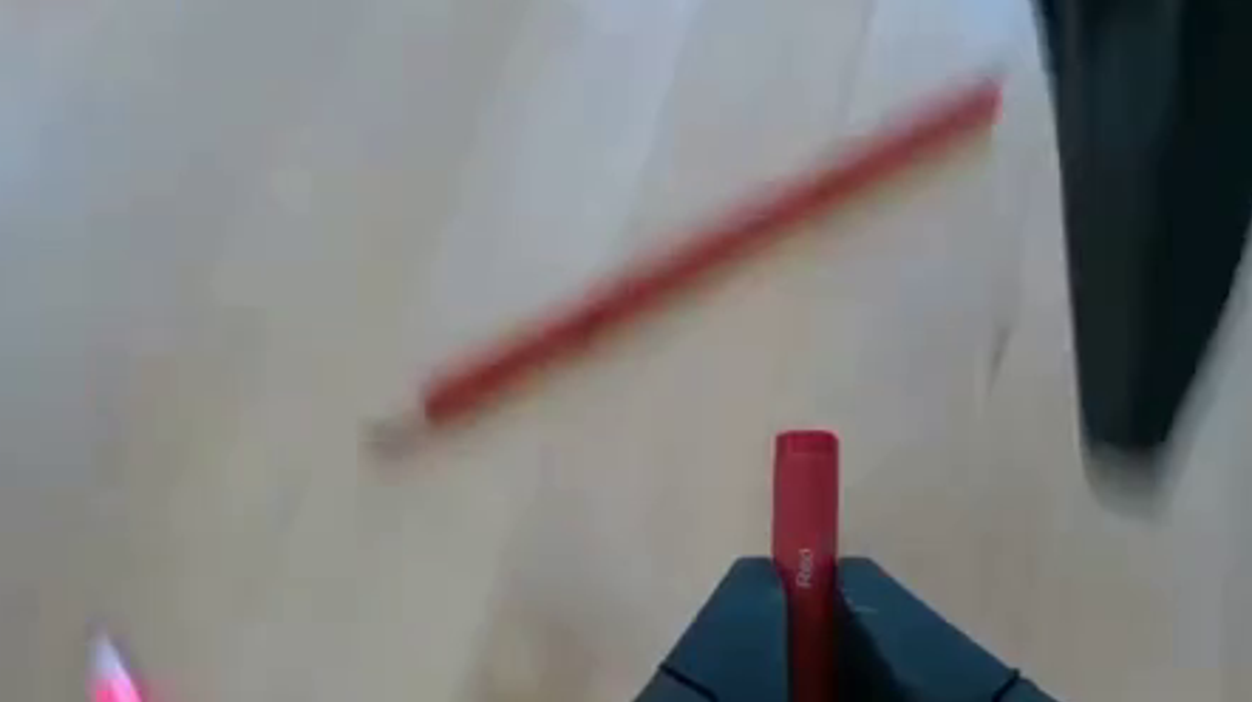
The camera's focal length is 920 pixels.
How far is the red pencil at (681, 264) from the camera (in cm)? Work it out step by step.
Real size ≈ 17.4 cm
Edge pixels: (376, 435), (999, 88)
Apparent size = √((999 − 376)² + (435 − 88)²) = 713 px
Distance = focal length × real size / apparent size = 920 × 17.4 / 713 = 22.5 cm
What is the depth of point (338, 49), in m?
0.25
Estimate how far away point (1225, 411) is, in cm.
19.2
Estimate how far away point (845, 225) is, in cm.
21.7
